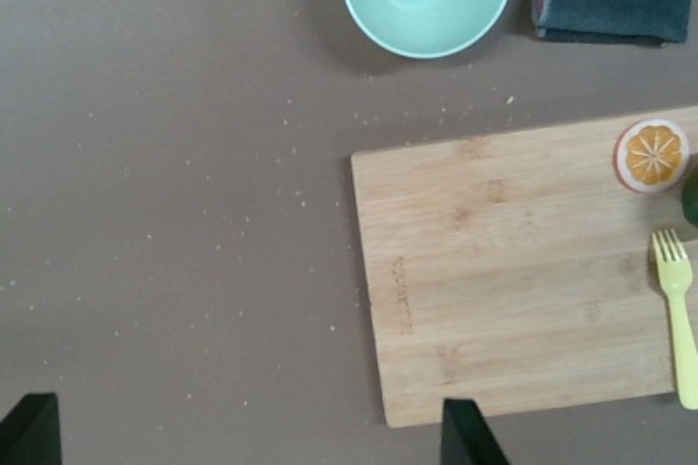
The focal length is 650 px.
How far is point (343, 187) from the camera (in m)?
0.530
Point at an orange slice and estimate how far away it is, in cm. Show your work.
Location: (655, 148)
Edge pixels: (652, 118), (652, 192)
Size in pixels = 192 - 118 = 74 px
Actual size ~ 5.8 cm
Depth = focal length * actual size / size in pixels = 650 * 5.8 / 74 = 50.9 cm
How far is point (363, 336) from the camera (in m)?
0.552
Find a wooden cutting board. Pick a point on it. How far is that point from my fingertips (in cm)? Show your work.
Where the fingertips would meet: at (256, 413), depth ~ 16.4 cm
Wooden cutting board: at (517, 301), depth ~ 52.9 cm
Forward = object depth - fingertip depth = 52.9 - 16.4 = 36.5 cm
Right of the fingertips ~ 18.9 cm
Down from the fingertips ~ 4.1 cm
Distance = sqrt(forward**2 + right**2 + down**2) = sqrt(36.5**2 + 18.9**2 + 4.1**2) = 41.3 cm
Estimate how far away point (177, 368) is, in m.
0.563
